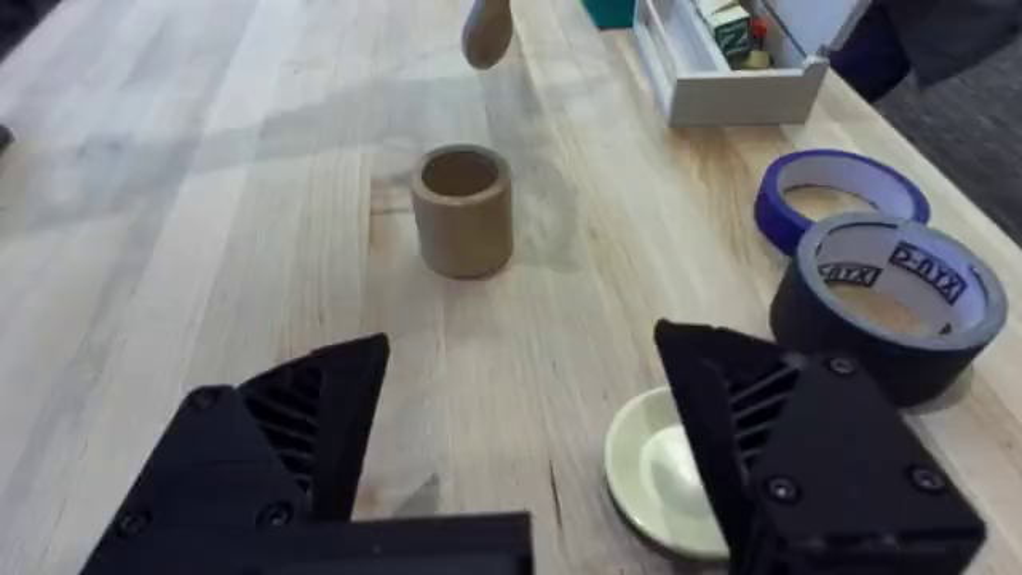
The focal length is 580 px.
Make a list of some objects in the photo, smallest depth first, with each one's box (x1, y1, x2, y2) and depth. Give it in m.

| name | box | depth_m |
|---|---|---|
| white saucer | [604, 387, 728, 561] | 0.260 |
| black tape roll | [770, 214, 1008, 407] | 0.289 |
| brown cardboard cup | [412, 145, 513, 280] | 0.360 |
| blue tape roll | [754, 150, 931, 256] | 0.388 |
| white box | [634, 0, 870, 126] | 0.437 |

